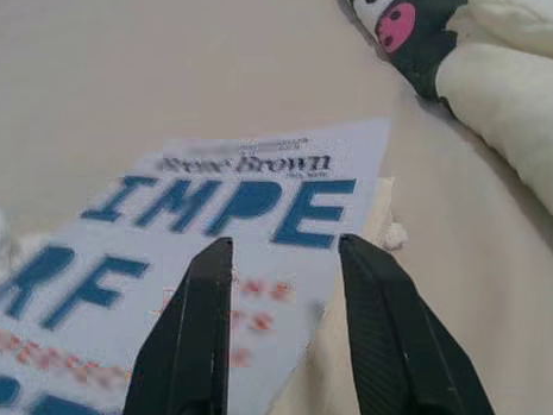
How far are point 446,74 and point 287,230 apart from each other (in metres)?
0.18

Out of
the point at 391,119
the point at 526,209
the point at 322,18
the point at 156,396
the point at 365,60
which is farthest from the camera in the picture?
the point at 322,18

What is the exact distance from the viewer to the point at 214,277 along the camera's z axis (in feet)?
0.29

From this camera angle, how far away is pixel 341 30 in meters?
0.44

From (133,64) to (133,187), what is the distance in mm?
194

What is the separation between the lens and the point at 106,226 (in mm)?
218

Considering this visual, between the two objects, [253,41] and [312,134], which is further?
[253,41]

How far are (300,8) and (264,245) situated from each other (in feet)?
1.22

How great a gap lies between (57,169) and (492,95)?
25.1 cm

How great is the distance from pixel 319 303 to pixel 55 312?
0.318 feet

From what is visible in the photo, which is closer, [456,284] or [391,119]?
[456,284]

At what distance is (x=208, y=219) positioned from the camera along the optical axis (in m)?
0.21

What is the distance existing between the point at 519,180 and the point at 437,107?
3.40 inches

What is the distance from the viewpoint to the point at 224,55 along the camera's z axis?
0.41 meters

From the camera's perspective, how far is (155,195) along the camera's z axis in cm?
23.3

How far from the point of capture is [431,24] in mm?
354

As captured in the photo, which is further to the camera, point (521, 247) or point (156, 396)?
point (521, 247)

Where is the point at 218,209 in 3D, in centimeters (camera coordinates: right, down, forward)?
(-2.6, 0.1, 21.1)

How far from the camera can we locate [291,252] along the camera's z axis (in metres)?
0.18

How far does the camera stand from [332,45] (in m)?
0.41

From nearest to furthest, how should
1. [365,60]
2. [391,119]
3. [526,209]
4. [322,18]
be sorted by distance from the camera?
[526,209], [391,119], [365,60], [322,18]

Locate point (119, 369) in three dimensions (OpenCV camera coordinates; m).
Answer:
(-0.048, 0.049, 0.146)

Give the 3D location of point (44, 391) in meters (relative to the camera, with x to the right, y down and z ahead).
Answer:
(-0.070, 0.056, 0.144)
